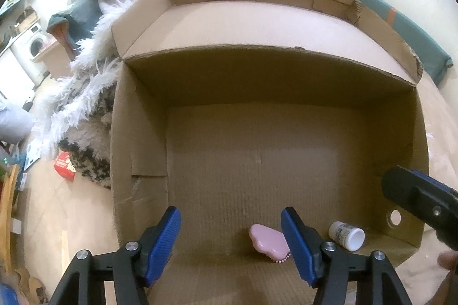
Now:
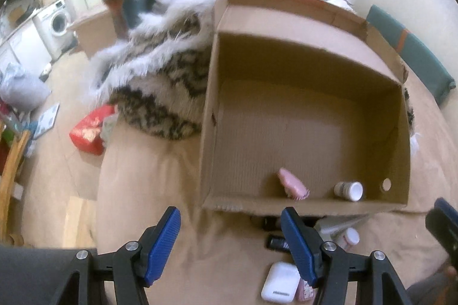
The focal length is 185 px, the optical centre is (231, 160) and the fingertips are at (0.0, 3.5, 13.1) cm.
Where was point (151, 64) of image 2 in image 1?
[82, 109]
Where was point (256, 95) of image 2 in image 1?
[213, 124]
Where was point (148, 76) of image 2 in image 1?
[81, 124]
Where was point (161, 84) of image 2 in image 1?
[96, 132]
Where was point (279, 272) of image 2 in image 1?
out of view
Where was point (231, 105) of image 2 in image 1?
[181, 144]
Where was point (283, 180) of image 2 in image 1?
[255, 242]
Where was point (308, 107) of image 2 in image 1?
[289, 128]
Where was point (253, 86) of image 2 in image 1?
[209, 111]
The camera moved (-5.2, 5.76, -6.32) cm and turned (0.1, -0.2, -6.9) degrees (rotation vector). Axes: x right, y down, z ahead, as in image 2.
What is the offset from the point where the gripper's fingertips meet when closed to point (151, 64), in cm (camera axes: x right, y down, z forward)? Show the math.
Same point in image 1: (82, 109)
Lens distortion: too large to triangulate
Estimated depth: about 22.6 cm
Right of the camera: about -11.7 cm
Down from the camera: about -14.0 cm
Offset = (right, down, depth) - fingertips = (-11.7, -14.0, 22.6) - (0.0, 3.5, 13.1) = (-11.7, -17.5, 9.5) cm
Between the fingers? no
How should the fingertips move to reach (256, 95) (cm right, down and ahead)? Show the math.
Same point in image 1: (213, 124)
Lens distortion: small
Corrected for the turn = (213, 124) rotated by (-0.1, 0.2, 6.9) degrees = (218, 122)
Disparity in x = 218 - 256 = -38 px
Pixels from centre = 218 - 231 = -13 px
Depth = (focal length * move right - pixels from centre * move ahead) / disparity = (185 * (-5.2) - (-13) * (-6.32)) / (-38) = (-962 - 82.16) / (-38) = -1044.16 / (-38) = 27.5 cm
Right of the camera: about 3.9 cm
Down from the camera: about -10.1 cm
Offset = (right, down, depth) - fingertips = (3.9, -10.1, 27.5) - (0.0, 3.5, 13.1) = (3.9, -13.6, 14.4) cm
Between the fingers? no
